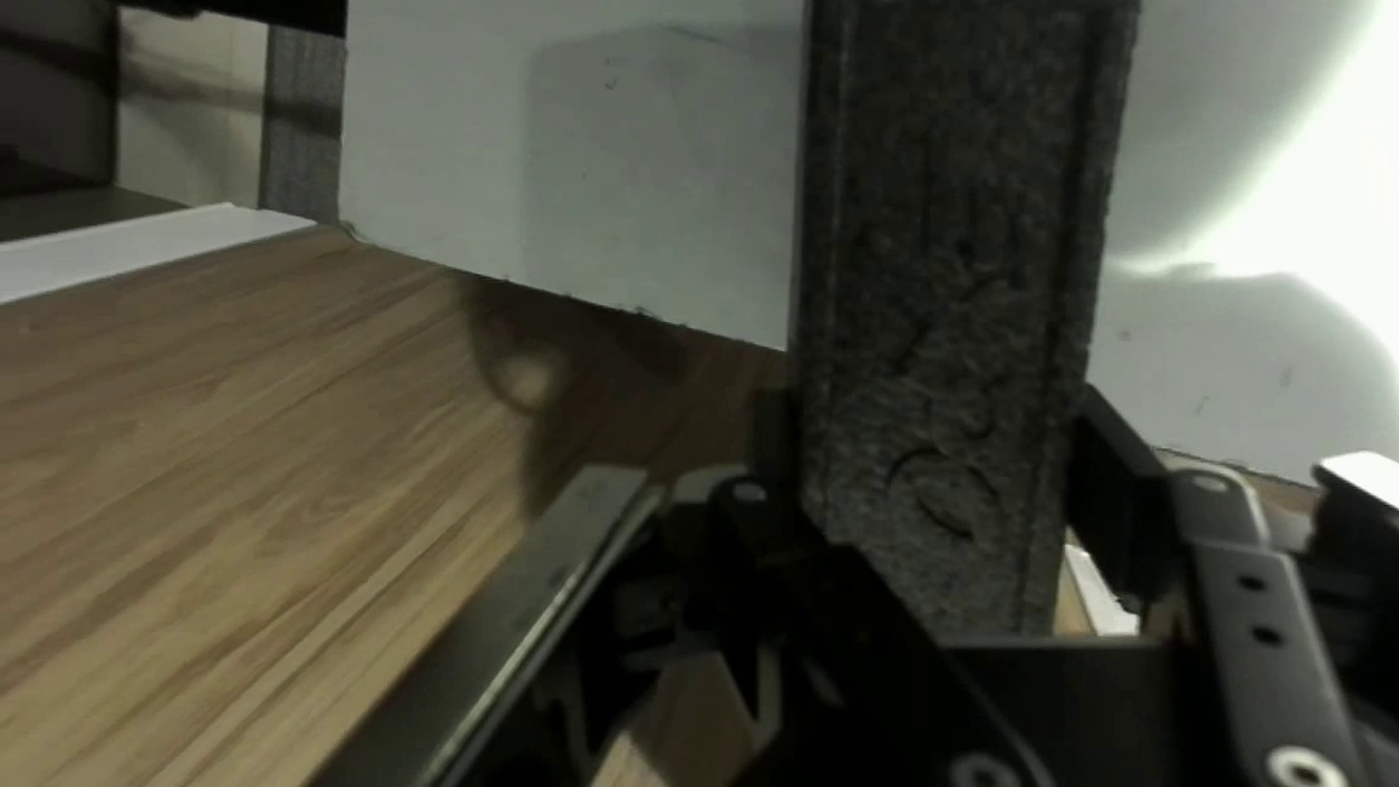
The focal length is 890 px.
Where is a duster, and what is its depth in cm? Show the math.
Position in the image: (969, 207)
Opposite edges: (792, 286), (1096, 301)
Apparent size = √((1096 - 792)² + (301 - 286)²) = 304 px
True size ≈ 5.2 cm
Distance from the camera = focal length · true size / apparent size = 890 · 5.2 / 304 = 15.2 cm
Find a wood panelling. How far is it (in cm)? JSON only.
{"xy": [269, 474], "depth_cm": 68.2}
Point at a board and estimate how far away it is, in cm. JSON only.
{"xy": [583, 86], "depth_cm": 22.4}
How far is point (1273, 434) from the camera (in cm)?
21.5
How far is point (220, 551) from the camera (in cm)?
58.2
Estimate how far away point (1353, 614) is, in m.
0.115
